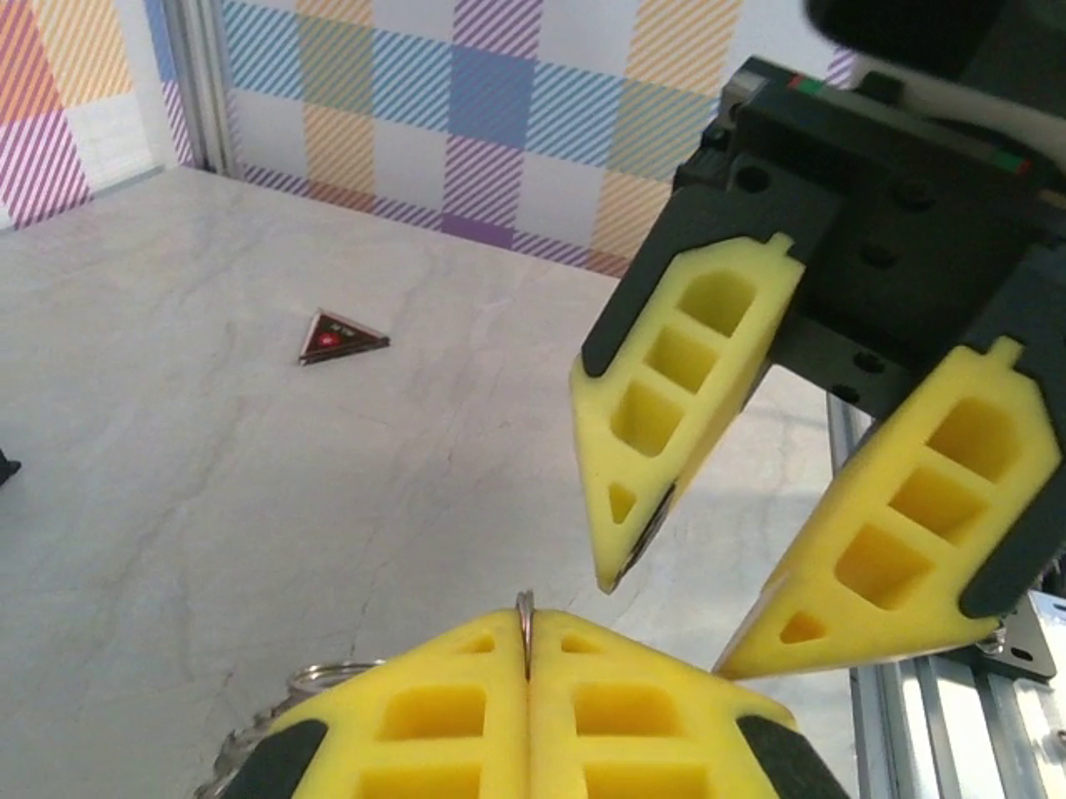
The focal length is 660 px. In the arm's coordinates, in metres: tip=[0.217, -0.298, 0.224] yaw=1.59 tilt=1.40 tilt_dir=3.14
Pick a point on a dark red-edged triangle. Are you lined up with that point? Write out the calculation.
Dark red-edged triangle: pixel (335, 337)
Where the gripper would land, going straight down: below the picture
Gap right in the picture: about -0.120 m
Gap up in the picture: about 0.376 m
Picture right, in the arm's axes = (cos(yaw), sin(yaw)) = (cos(1.59), sin(1.59)) = (-0.019, 1.000)
Picture up, in the arm's axes = (-sin(yaw), cos(yaw)) = (-1.000, -0.019)
Move = gap right * picture right + gap up * picture up = -0.120 * (-0.019, 1.000) + 0.376 * (-1.000, -0.019) = (-0.374, -0.127) m
Goal = tip + move = (0.217, -0.298) + (-0.374, -0.127) = (-0.157, -0.425) m
Distance to move = sqrt((-0.374)^2 + (-0.127)^2) = 0.395 m
Lined up (within 0.02 m)? 0.395 >= 0.02, so no
